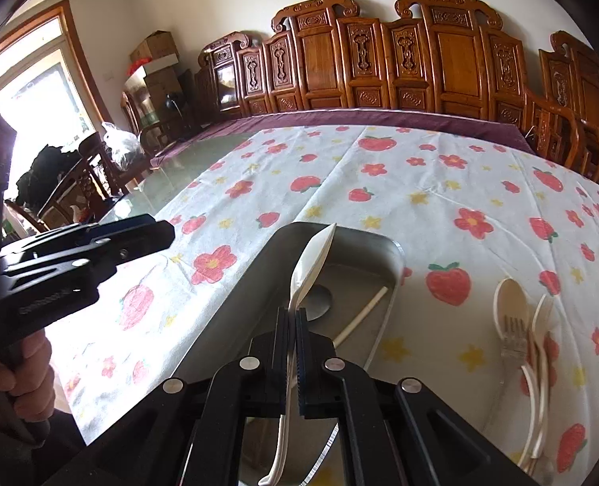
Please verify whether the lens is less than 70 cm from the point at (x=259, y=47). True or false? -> false
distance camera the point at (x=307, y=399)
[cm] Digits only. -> 6.5
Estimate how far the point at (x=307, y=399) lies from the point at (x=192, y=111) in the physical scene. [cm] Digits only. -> 203.9
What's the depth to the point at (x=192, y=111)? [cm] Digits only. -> 158.1
